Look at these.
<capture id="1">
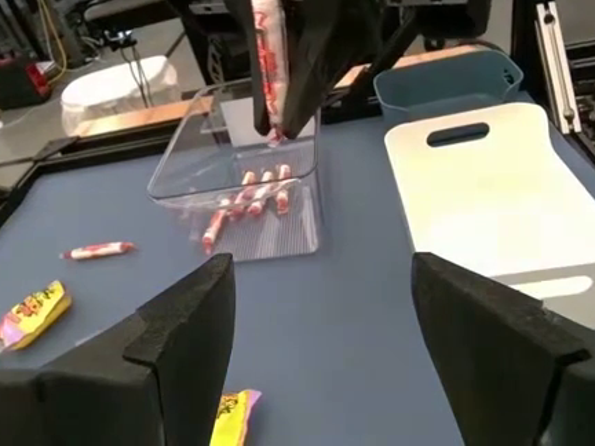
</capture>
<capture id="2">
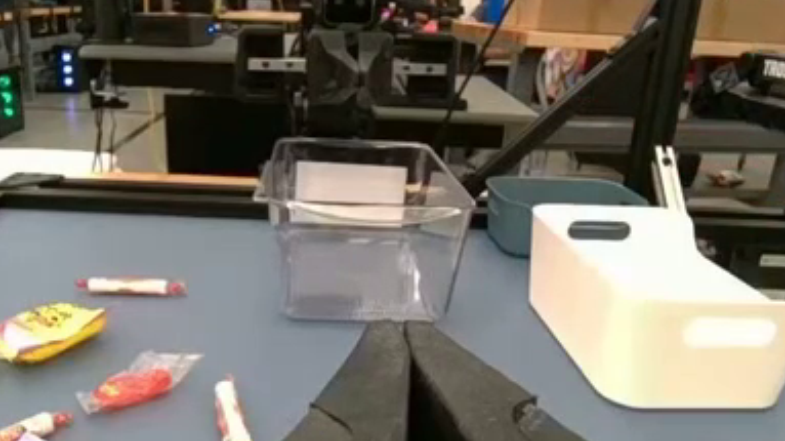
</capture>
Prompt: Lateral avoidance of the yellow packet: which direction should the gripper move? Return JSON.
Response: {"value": "right"}

